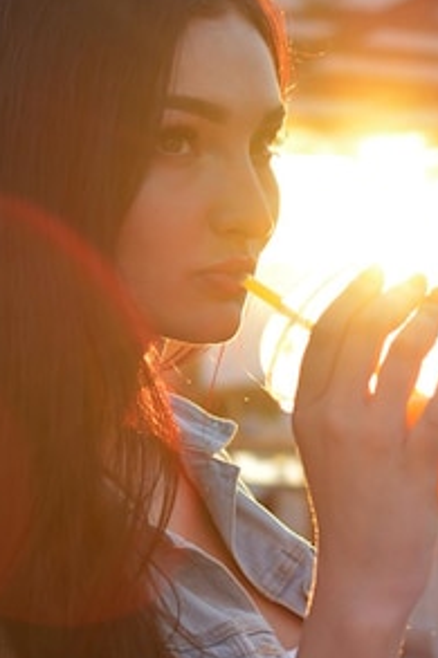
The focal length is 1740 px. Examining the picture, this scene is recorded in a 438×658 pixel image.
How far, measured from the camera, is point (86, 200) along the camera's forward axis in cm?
115

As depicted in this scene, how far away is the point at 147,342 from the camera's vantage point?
1186 millimetres

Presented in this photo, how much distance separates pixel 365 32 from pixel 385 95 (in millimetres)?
826

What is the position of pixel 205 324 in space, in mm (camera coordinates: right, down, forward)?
(-9, -3, 1177)

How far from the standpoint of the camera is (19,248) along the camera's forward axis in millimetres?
1139

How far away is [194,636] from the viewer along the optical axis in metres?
1.19

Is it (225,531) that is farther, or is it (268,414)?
(268,414)

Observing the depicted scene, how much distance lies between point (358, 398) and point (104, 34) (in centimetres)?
32

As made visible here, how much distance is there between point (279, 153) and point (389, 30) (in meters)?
7.08

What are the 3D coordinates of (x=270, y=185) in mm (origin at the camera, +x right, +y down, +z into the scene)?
(38, -105, 1271)

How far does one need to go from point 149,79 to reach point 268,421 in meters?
9.36

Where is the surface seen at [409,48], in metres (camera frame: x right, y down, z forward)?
(1.04, -1.53, 9.53)

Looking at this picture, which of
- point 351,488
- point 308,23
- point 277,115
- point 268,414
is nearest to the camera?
point 351,488

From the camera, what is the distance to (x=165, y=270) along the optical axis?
1169 mm

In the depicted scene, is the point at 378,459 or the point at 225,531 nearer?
the point at 378,459

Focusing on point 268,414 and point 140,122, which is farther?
point 268,414

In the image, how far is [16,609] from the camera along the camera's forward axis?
3.51 feet

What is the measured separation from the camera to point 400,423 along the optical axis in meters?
1.06

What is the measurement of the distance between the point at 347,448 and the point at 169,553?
255 mm

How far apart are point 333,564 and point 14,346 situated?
252 mm

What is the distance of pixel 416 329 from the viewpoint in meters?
1.05

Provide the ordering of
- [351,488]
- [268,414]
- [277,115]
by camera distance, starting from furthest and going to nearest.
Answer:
[268,414] → [277,115] → [351,488]

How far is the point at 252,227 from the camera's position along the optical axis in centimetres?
119
